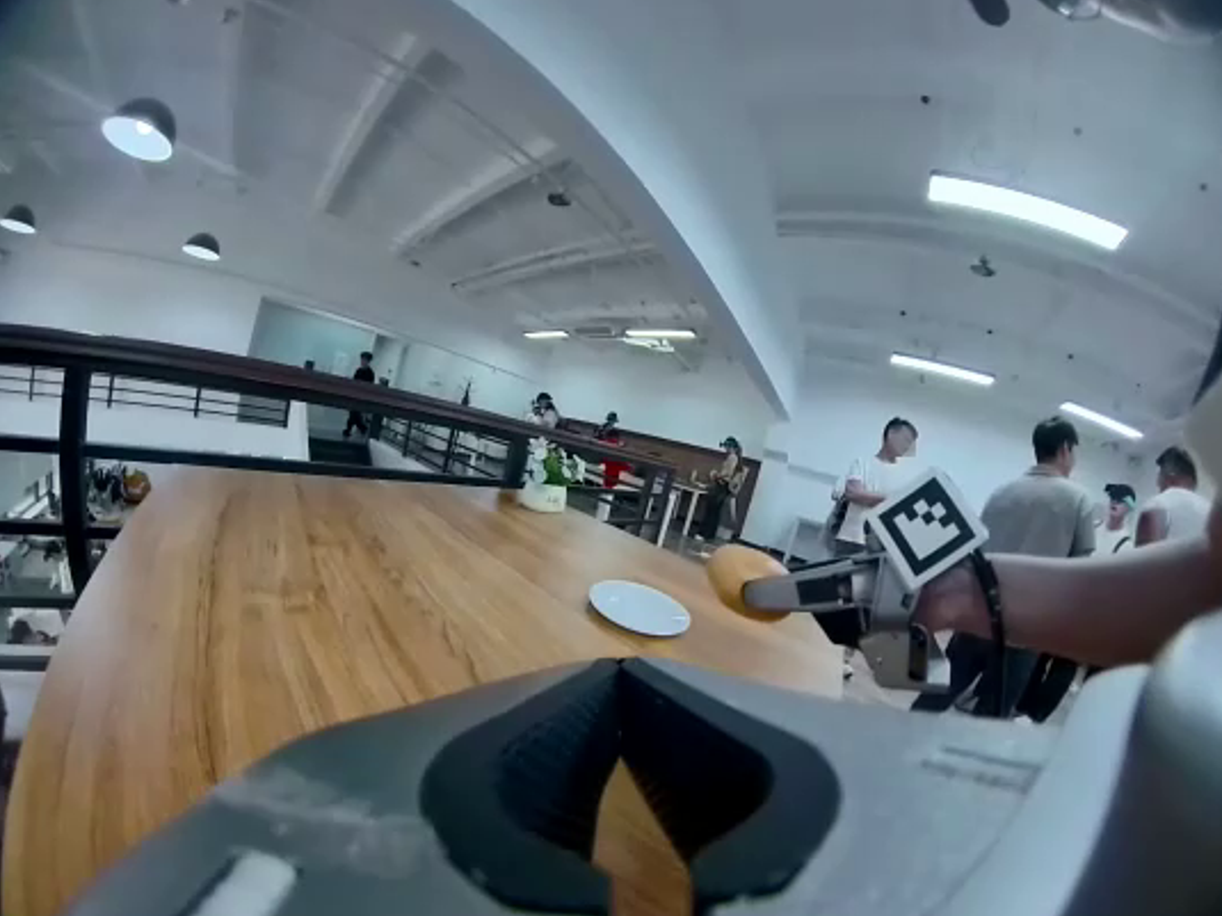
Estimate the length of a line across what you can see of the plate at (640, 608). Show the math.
Actual span ≈ 15.3 cm
Opposite edges: (588, 593), (687, 626)
Span in the image = sqrt((687 - 588)^2 + (626 - 593)^2) = 104 px
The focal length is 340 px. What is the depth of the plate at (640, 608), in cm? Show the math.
Distance = focal length * actual span / span in the image = 340 * 15.3 / 104 = 50.0 cm
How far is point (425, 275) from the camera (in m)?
5.359
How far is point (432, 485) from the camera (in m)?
0.881
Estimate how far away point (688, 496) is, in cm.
516.3
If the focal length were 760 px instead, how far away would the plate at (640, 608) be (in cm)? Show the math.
Distance = focal length * actual span / span in the image = 760 * 15.3 / 104 = 111.8 cm
